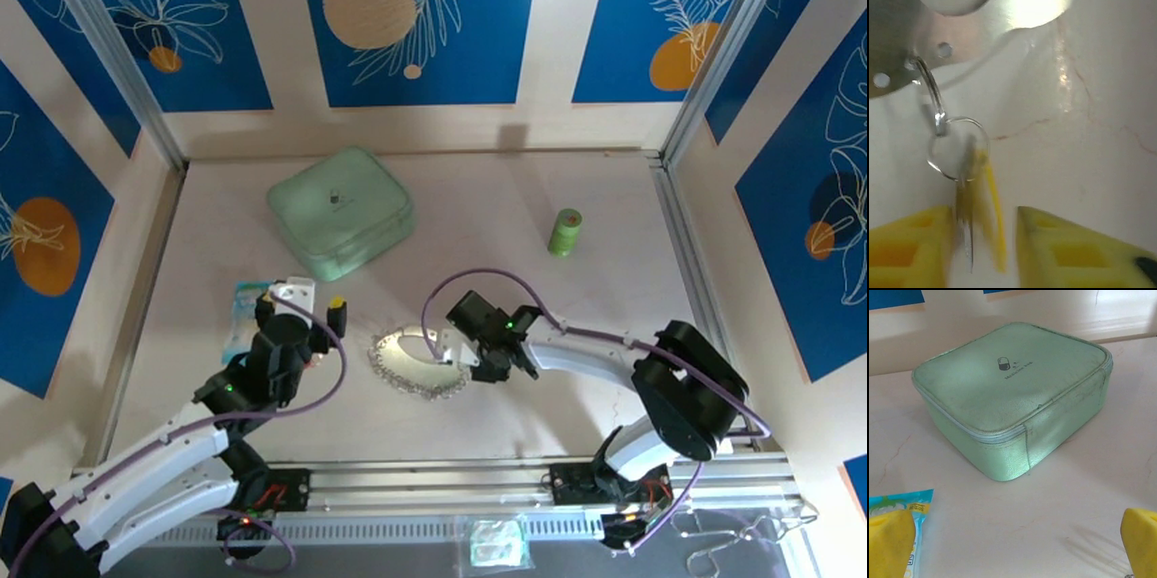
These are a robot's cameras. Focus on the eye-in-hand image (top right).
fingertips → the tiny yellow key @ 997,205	2.7 cm.
